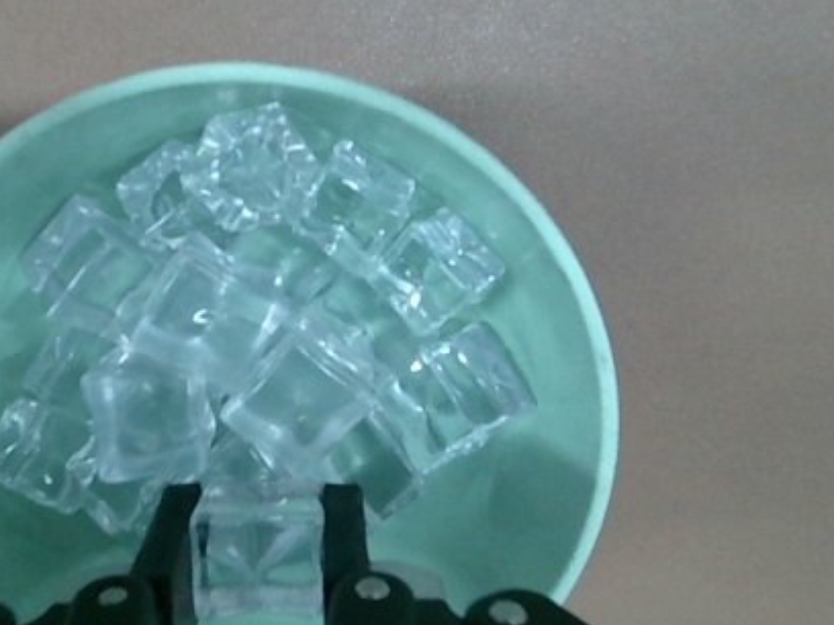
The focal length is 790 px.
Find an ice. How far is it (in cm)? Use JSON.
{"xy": [438, 268], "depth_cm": 15.3}
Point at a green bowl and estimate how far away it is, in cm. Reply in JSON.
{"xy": [510, 515], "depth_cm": 15.1}
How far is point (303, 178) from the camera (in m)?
0.155
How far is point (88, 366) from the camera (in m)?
0.165
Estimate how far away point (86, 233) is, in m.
0.157
